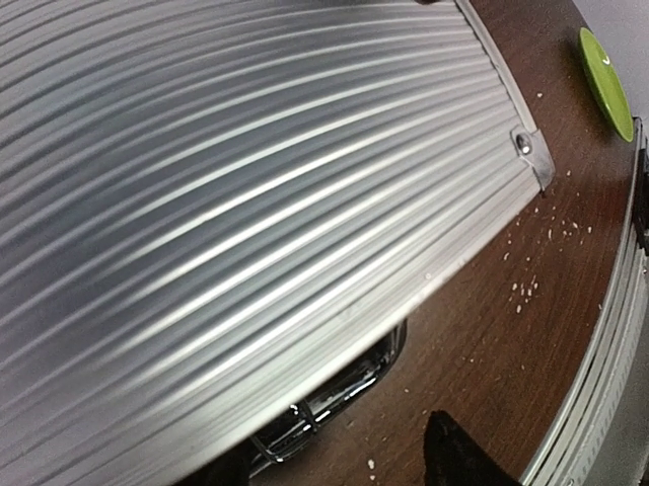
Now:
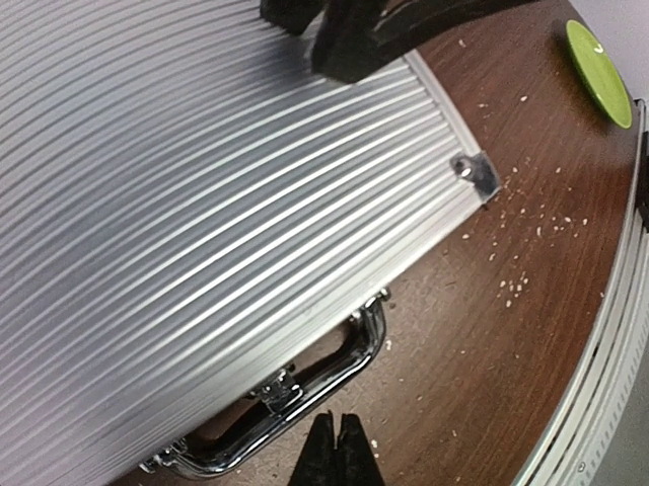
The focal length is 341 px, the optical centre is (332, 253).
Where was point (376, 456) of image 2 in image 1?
[372, 477]
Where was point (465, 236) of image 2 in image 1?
hidden
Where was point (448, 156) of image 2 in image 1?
[506, 128]
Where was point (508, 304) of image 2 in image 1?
[518, 309]
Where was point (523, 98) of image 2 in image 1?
[539, 95]
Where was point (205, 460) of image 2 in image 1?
moved
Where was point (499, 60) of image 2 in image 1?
[518, 53]
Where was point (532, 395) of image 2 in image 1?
[533, 408]
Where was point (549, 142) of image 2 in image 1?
[561, 143]
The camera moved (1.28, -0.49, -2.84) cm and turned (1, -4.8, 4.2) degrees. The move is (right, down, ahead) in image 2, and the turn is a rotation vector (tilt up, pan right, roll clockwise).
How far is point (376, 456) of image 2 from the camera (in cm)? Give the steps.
Same point in image 1: (372, 477)
Lens distortion: too large to triangulate
Depth ~ 14.8 cm
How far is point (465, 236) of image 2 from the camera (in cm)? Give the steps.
Same point in image 1: hidden, so can't triangulate
Depth ~ 18.2 cm
